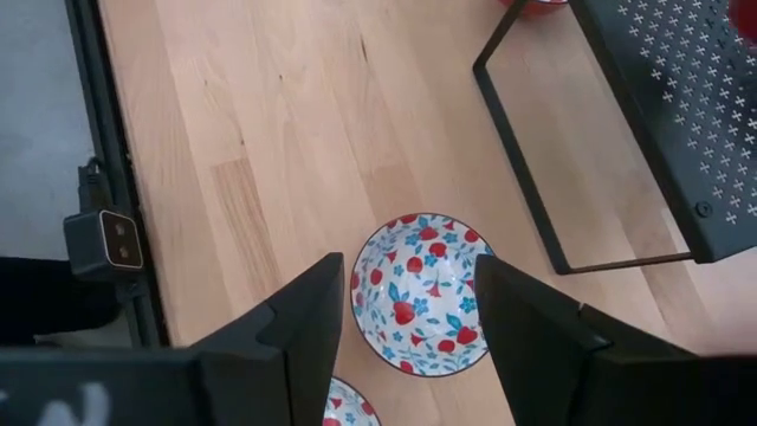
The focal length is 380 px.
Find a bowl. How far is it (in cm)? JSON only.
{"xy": [411, 282], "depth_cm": 33.3}
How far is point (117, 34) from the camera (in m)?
0.363
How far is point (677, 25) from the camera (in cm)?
24.8
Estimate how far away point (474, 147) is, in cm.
38.1
